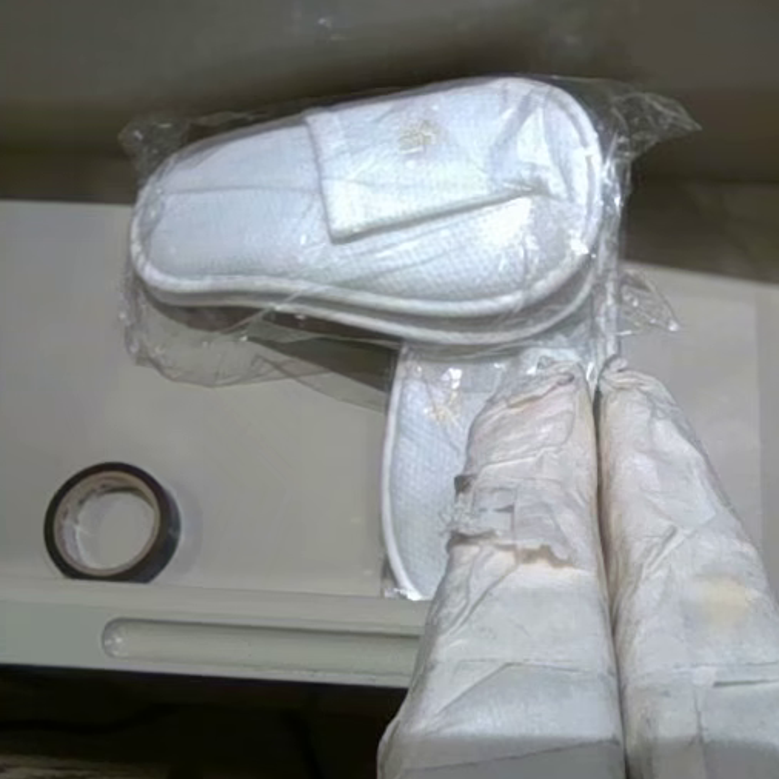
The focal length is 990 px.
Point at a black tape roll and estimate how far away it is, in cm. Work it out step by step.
Position in the image: (111, 478)
Opposite edges: (47, 517), (179, 525)
Span in the image = sqrt((179 - 47)^2 + (525 - 517)^2) = 132 px
Real span: about 6.3 cm
Distance = focal length * real span / span in the image = 990 * 6.3 / 132 = 47.2 cm
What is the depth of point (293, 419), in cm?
48.8
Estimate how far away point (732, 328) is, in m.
0.503
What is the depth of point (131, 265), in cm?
50.7
